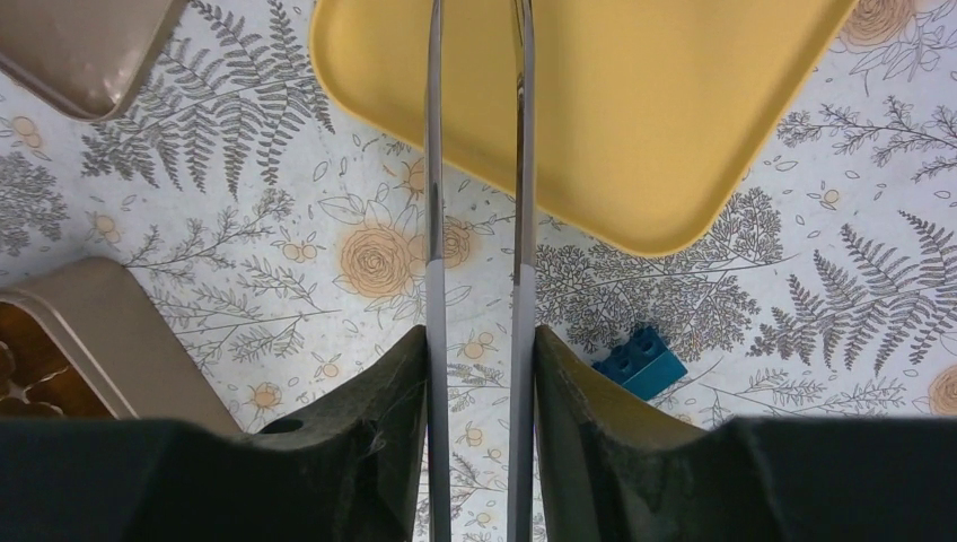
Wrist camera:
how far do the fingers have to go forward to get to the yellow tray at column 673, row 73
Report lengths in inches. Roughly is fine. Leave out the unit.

6

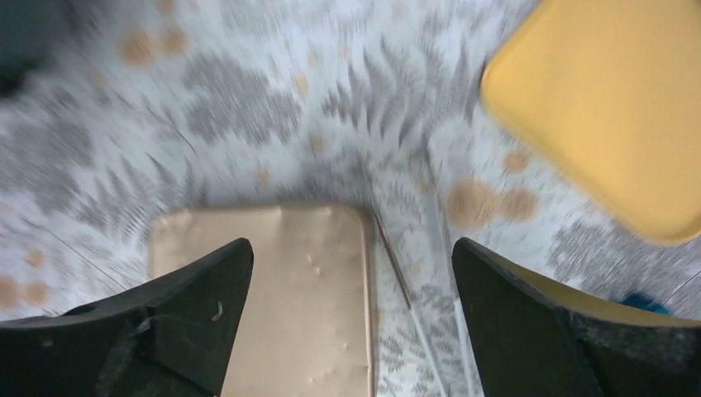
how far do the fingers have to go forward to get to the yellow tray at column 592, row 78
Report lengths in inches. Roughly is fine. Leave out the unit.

8

